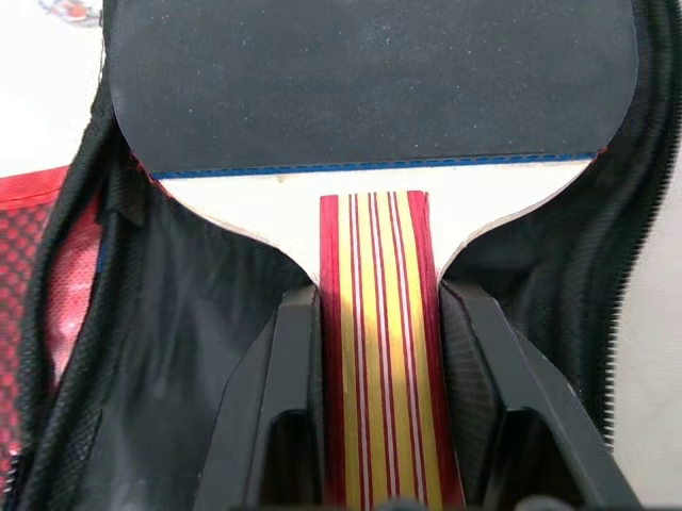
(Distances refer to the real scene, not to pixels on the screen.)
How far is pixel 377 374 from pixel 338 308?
15 mm

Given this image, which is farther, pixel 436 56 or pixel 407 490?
pixel 436 56

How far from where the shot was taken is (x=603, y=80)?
0.11 meters

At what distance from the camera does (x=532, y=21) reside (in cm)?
11.2

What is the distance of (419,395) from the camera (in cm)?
7.7

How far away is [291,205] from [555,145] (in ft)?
0.23

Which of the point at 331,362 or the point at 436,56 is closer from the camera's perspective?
the point at 331,362

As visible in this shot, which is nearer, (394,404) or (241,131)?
(394,404)

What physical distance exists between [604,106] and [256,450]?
11.7 centimetres

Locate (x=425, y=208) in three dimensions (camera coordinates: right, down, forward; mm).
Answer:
(21, -11, 98)

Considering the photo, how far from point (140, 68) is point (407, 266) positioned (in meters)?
0.09

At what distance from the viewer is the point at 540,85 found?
0.11m

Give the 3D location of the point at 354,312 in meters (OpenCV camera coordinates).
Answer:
(0.004, 0.011, 0.083)

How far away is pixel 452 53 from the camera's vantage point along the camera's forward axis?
112mm

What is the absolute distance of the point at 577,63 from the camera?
11.1 cm

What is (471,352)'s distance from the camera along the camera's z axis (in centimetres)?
6.8

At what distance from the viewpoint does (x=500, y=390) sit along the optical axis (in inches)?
2.39

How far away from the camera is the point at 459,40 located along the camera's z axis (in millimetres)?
113

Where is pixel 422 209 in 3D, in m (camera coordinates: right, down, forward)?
(0.020, -0.011, 0.097)
